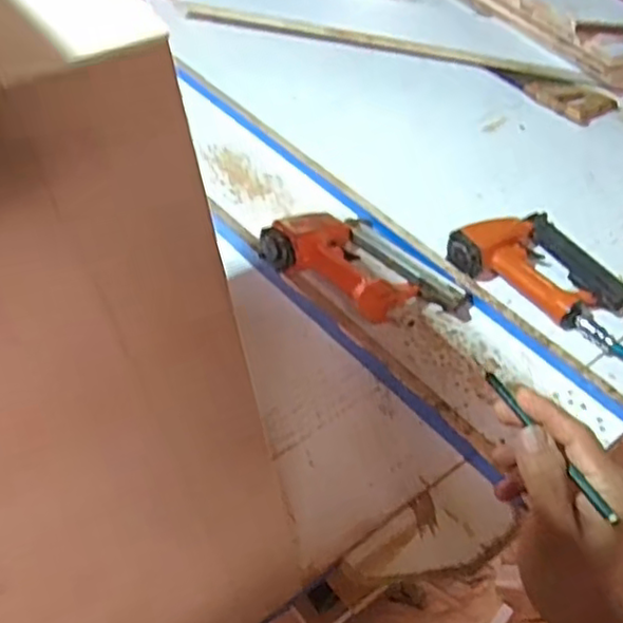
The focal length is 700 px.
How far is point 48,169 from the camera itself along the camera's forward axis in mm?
286

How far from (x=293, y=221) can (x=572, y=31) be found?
2.174 ft

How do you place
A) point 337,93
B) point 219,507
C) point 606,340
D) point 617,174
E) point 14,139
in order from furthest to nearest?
1. point 337,93
2. point 617,174
3. point 606,340
4. point 219,507
5. point 14,139

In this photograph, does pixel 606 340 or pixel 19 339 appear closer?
pixel 19 339

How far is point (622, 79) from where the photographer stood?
1159mm

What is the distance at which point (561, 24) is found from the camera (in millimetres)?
1209

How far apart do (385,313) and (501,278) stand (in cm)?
20.9

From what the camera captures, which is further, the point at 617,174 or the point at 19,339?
the point at 617,174

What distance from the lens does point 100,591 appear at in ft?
1.553

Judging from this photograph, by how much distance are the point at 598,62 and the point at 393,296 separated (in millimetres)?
658

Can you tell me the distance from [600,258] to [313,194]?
41.9cm

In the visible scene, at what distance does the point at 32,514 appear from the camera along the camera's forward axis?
0.405 meters

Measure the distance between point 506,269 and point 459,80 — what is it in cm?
44.8

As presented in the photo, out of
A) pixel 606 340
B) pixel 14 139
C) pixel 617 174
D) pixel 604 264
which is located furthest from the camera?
pixel 617 174

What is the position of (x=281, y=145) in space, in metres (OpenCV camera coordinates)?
(-0.040, -0.252, 1.114)

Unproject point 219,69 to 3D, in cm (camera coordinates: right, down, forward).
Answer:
(-14.9, -41.2, 127.9)

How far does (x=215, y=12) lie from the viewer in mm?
1427

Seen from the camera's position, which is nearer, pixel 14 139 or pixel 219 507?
pixel 14 139

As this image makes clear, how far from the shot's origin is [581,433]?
39.2 centimetres

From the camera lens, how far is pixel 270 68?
1.261 meters

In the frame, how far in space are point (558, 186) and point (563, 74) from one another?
0.277m

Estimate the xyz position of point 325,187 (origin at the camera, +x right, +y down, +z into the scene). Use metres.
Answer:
(0.025, -0.178, 1.040)

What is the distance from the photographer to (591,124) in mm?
1148
